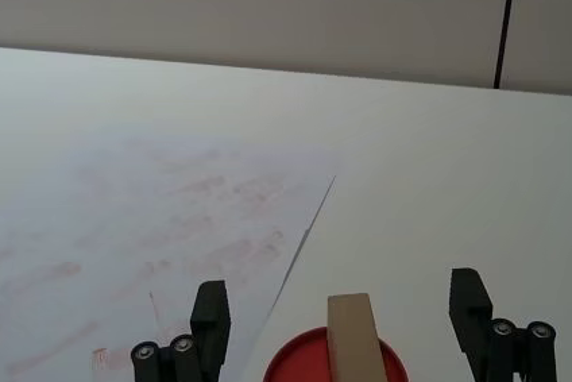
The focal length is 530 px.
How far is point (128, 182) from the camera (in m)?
0.367
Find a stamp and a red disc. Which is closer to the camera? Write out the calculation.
Stamp: pixel (354, 342), depth ≈ 21.1 cm
Red disc: pixel (301, 371), depth ≈ 24.2 cm
Comparison: 21.1 < 24.2
Closer: stamp
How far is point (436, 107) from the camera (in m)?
0.424
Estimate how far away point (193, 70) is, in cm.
49.6
